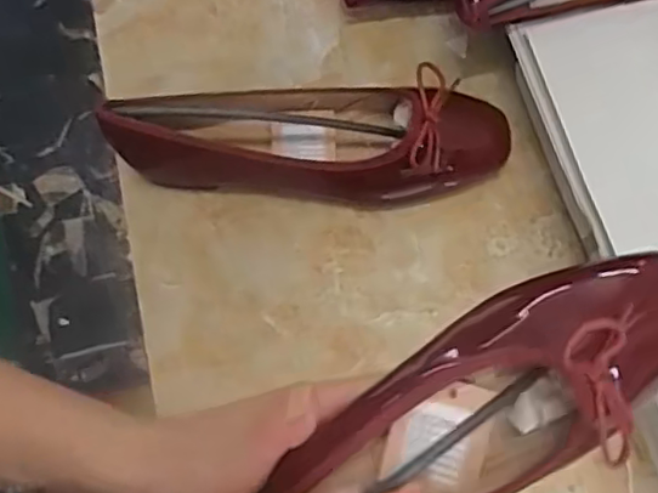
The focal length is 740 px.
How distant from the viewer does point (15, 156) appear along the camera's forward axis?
53.3 cm

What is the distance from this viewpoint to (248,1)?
0.556m

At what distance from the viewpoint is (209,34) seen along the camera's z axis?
1.789 ft

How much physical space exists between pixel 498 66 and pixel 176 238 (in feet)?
0.839

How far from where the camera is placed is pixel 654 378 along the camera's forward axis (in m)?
0.303

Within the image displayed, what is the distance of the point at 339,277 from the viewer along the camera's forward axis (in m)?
0.484

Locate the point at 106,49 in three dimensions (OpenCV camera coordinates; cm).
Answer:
(-16.1, -14.5, 54.7)

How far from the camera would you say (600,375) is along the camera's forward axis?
0.919 ft

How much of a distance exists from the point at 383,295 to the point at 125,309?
168 mm

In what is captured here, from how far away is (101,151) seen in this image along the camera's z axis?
0.526 metres

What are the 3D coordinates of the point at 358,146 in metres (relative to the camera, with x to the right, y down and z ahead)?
(0.021, -0.068, 0.499)

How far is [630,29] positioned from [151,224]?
1.125ft

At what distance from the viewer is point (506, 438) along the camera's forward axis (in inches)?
12.94

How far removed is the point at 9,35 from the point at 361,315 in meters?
0.346

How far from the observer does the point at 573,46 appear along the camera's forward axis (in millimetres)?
479

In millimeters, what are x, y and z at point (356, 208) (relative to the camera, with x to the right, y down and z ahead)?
(20, -26, 497)

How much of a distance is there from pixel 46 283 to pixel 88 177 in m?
0.078

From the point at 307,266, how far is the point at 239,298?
0.158 feet
